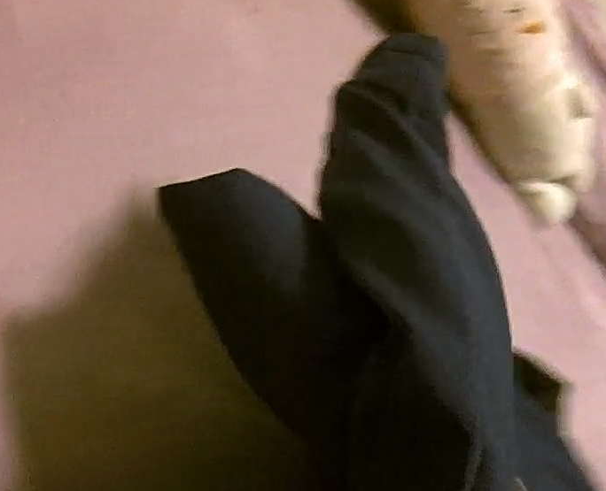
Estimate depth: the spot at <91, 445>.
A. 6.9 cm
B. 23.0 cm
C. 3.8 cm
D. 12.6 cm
B
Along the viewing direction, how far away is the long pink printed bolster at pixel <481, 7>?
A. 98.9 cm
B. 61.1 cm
B
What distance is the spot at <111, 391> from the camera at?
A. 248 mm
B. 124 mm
A
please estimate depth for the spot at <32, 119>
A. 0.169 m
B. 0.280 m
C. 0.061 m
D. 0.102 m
B
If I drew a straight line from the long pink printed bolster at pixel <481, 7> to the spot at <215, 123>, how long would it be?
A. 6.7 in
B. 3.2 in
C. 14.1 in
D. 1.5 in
C
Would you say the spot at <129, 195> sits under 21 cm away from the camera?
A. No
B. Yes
A
